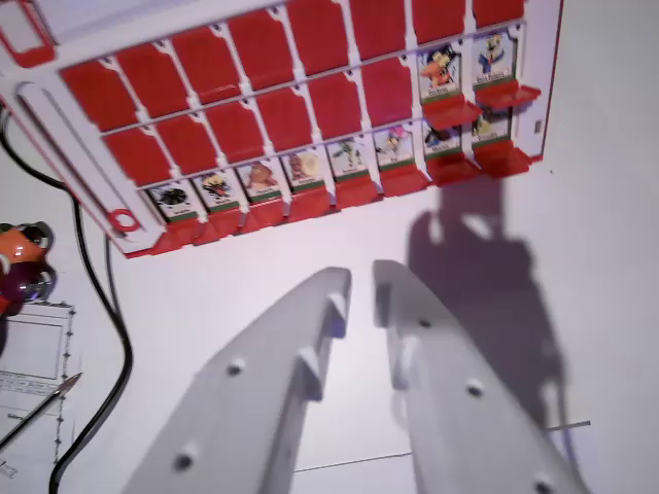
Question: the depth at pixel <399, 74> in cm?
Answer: About 20.1 cm

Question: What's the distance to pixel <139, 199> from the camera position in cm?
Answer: About 23.9 cm

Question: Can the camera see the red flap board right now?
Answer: Yes

